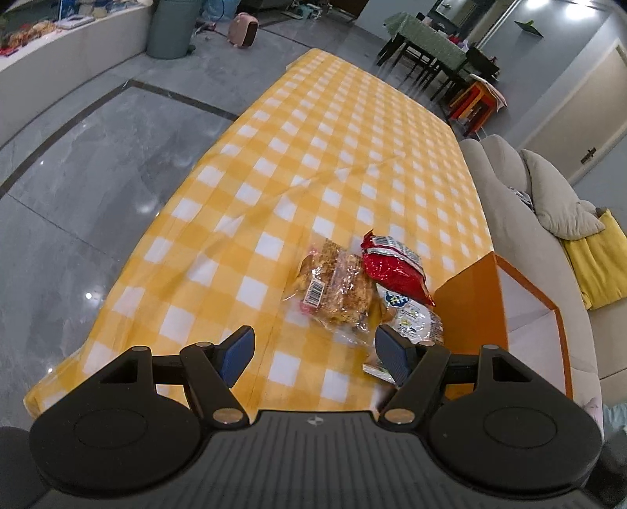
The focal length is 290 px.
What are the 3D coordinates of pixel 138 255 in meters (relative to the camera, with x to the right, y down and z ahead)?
(-0.174, -0.004, 0.254)

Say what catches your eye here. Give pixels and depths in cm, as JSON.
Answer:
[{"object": "yellow checked tablecloth", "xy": [274, 165], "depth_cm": 40.0}, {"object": "white packet", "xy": [412, 319], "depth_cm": 29.3}, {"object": "red packet", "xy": [396, 268], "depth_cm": 34.3}, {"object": "grey sofa", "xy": [522, 241], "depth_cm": 74.2}]

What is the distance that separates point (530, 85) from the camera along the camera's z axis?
183.4 cm

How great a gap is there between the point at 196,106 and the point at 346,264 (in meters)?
1.10

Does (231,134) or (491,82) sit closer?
(231,134)

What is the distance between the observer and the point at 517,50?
6.790 ft

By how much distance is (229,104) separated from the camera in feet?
3.71

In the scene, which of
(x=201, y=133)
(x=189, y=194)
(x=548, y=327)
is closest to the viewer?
(x=189, y=194)

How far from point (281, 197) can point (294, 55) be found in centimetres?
204.2

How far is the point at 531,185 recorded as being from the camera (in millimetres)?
978

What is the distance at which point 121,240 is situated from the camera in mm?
646

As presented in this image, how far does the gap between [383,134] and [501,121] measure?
2.54m

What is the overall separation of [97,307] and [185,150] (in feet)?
1.99

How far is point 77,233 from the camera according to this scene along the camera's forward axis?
591 millimetres

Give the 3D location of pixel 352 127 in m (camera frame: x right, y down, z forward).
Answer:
(0.079, -0.274, 0.562)

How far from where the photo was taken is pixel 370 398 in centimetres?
27.5

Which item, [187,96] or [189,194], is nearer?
[189,194]

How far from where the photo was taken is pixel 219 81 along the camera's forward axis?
3.952ft
